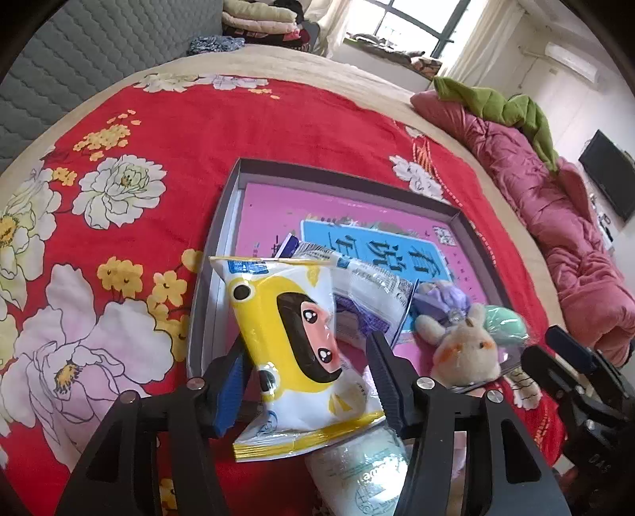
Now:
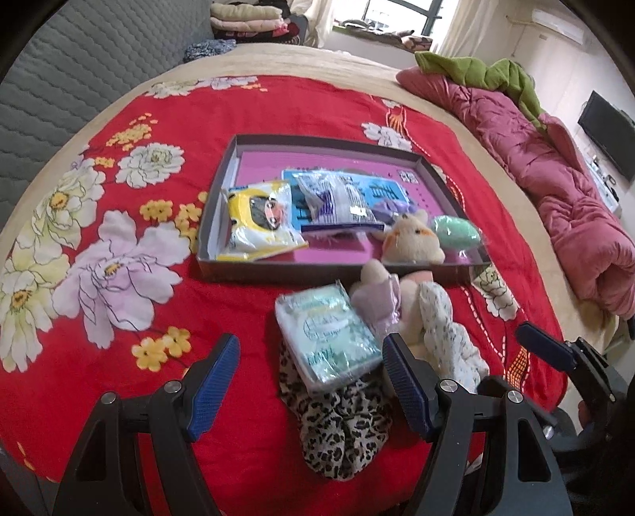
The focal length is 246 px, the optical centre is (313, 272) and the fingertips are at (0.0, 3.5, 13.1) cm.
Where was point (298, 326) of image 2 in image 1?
[346, 496]
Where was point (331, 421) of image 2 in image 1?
out of view
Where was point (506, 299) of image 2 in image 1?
[532, 390]
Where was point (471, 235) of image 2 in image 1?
[522, 336]
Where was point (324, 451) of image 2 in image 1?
out of view
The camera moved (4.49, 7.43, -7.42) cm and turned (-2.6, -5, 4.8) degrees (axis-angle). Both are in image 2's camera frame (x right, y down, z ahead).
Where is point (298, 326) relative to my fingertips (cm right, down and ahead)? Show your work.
In image 1: (346, 496)
Lens distortion: too large to triangulate
Depth by eye ~ 16.1 cm
Right of the camera = (x - centre x) * depth / focal length = (298 - 313) * 16.1 / 246 = -1.0 cm
Down from the camera = (y - centre y) * depth / focal length = (326 - 272) * 16.1 / 246 = 3.5 cm
From the fingertips = (right, down, depth) - fingertips = (-1.0, 3.5, 16.1) - (0.0, 3.5, 13.1) = (-1.0, 0.0, 3.0) cm
If I closed now, would that point be between the fingertips? no
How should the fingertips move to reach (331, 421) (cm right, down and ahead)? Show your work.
In image 1: out of view, so can't triangulate
Depth by eye ~ 13.8 cm
Right of the camera ~ 1.2 cm
Down from the camera ~ 9.7 cm
From the fingertips = (right, down, depth) - fingertips = (1.2, 9.7, 13.8) - (0.0, 3.5, 13.1) = (1.2, 6.2, 0.7) cm
If I closed now, would that point be between the fingertips? no
